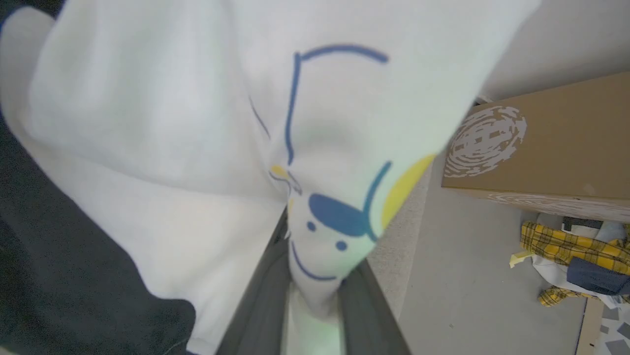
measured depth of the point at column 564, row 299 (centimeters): 106.7
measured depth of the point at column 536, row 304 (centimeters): 97.9
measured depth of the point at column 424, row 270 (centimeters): 73.2
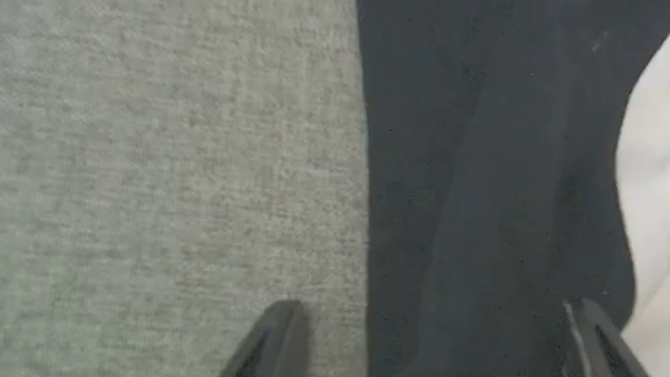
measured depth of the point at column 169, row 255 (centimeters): 10.9
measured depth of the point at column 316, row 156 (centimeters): 12.0
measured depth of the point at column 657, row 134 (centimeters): 12.6
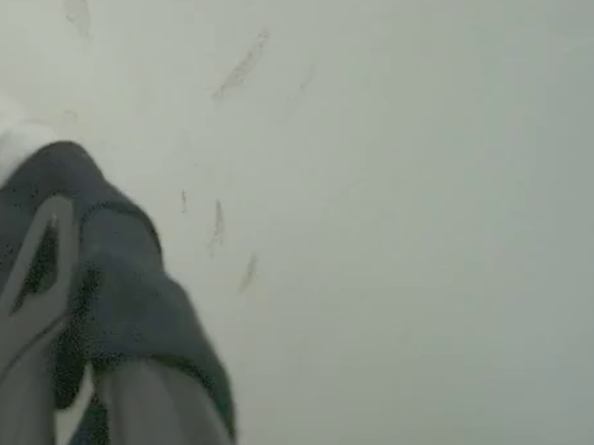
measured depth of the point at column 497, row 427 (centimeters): 23.9
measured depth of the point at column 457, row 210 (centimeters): 21.3
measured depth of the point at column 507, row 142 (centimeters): 20.3
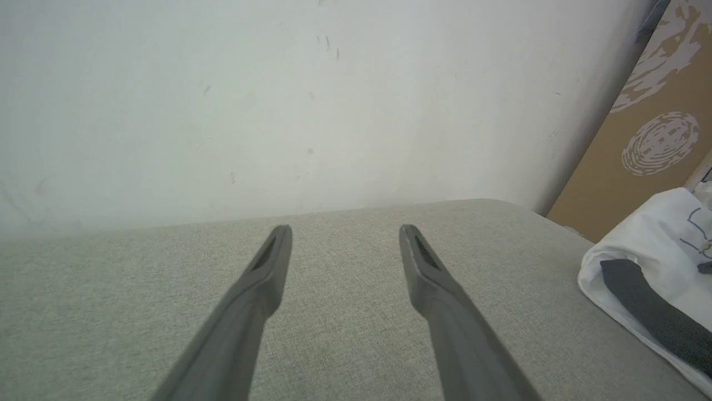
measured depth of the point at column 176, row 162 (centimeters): 38.2
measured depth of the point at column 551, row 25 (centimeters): 57.7
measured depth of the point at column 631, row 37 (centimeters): 73.5
